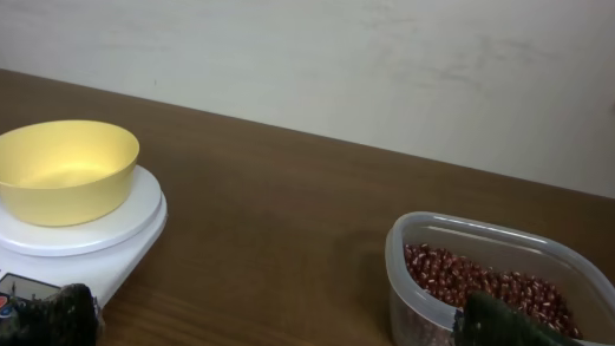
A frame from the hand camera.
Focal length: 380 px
From the lens, the tub seen at [497, 274] is about 0.329 m away.
As the crow flies, point [381, 338] to the tub seen at [497, 274] is 0.112 m.
The distance between the lens and point [516, 72] is 0.548 m.
Point [381, 338] sits 0.306 m from the camera.
Of the pair point [289, 276] and point [353, 220], the one farther out is point [353, 220].
The camera depth at point [162, 219] is 0.348 m.
The distance between the camera and point [24, 108] comes out to 0.547 m.
